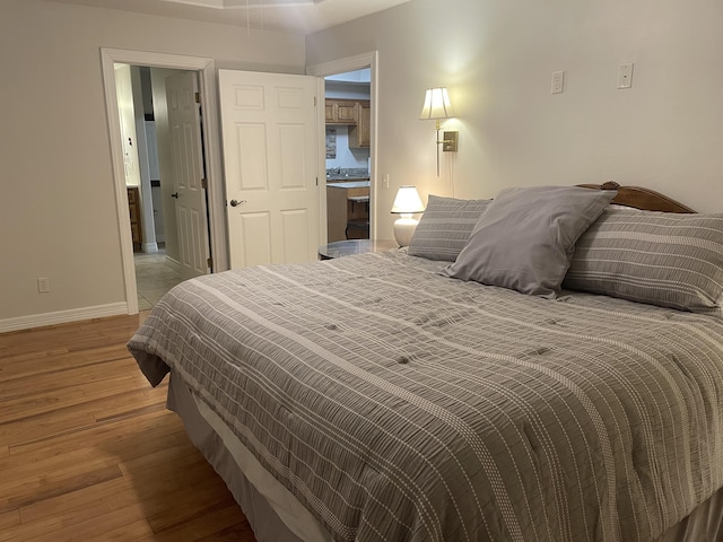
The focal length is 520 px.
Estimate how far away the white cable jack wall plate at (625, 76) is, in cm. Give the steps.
Opposite edges: (627, 63), (624, 88)
True size: about 12.1 cm
Apparent size = sqrt((627 - 624)^2 + (88 - 63)^2) = 25 px
Depth = focal length * true size / apparent size = 520 * 12.1 / 25 = 251.7 cm
